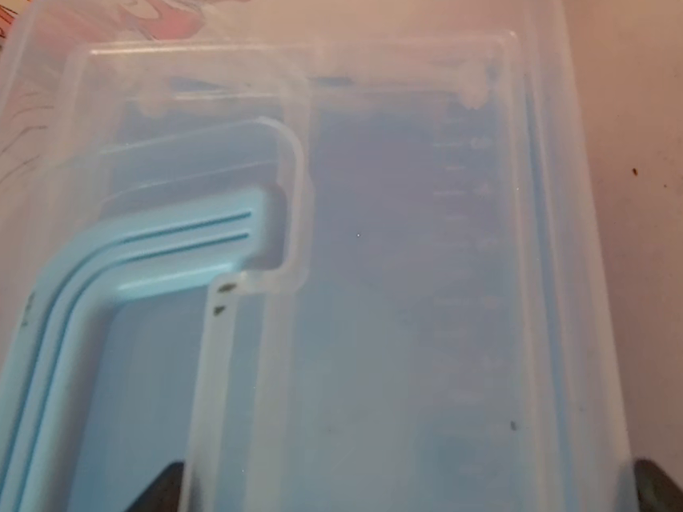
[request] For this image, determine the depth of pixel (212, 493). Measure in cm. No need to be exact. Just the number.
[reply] 11
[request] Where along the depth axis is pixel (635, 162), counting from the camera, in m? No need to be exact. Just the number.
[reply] 0.19
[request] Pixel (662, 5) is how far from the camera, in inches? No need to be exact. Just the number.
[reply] 8
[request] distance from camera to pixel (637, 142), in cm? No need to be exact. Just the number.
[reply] 19
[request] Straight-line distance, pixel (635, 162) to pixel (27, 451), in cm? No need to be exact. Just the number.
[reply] 20
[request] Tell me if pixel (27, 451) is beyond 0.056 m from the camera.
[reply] Yes
